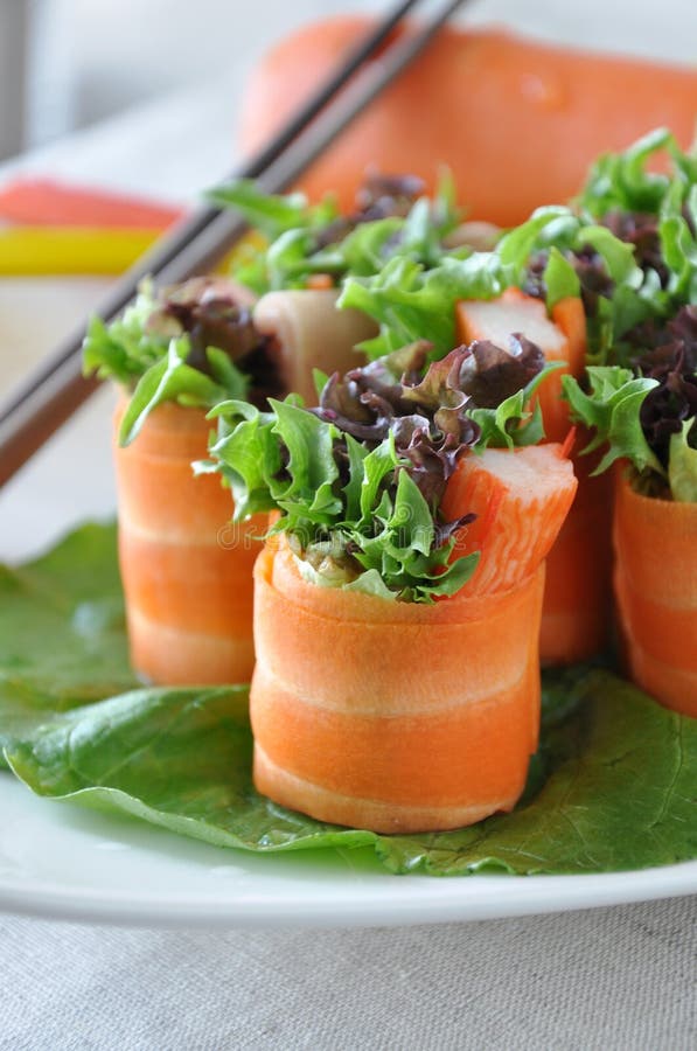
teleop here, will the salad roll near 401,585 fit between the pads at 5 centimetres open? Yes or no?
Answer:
Yes
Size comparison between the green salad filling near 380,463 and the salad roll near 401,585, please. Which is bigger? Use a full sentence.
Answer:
Out of the green salad filling near 380,463 and the salad roll near 401,585, the one that is bigger in person is the salad roll.
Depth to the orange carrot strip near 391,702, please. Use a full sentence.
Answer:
The camera sees the orange carrot strip near 391,702 at a depth of 28.5 centimetres.
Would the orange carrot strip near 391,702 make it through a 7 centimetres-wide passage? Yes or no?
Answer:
Yes
